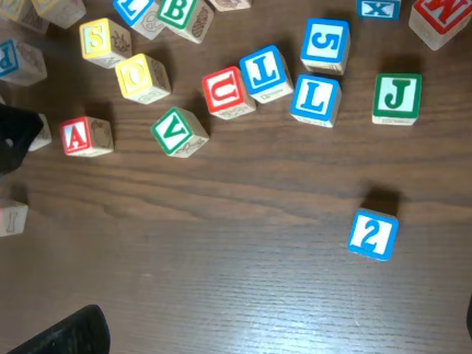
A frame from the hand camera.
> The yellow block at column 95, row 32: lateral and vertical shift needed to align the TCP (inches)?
left 6.1 / up 2.9
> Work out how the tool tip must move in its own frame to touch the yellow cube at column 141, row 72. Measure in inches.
left 4.4 / up 1.7 / forward 9.2
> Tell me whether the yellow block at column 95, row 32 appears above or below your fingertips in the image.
above
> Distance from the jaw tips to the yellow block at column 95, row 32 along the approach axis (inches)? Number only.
10.2
